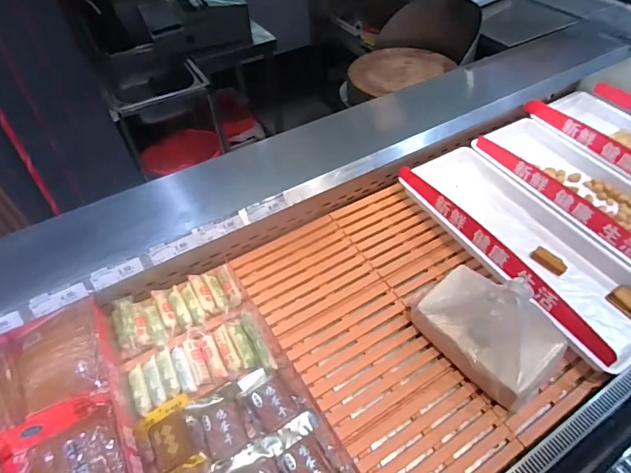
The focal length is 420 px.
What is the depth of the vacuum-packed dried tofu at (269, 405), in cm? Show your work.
Opposite edges: (250, 373), (286, 424)
Actual size ≈ 13.7 cm
Size in the image = √((286 - 250)² + (424 - 373)²) = 62 px
Depth = focal length · actual size / size in the image = 420 · 13.7 / 62 = 92.8 cm
